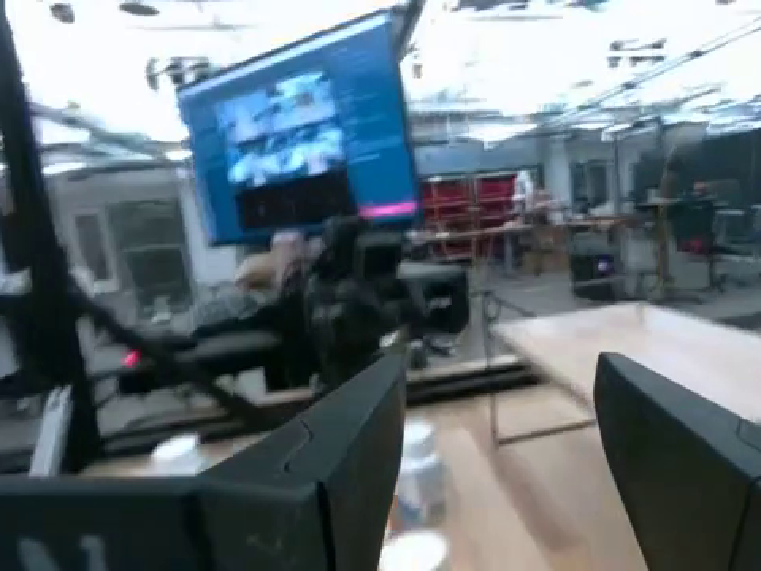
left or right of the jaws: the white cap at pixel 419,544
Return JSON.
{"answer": "left"}
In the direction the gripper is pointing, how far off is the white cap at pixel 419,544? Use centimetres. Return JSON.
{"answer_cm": 24.2}
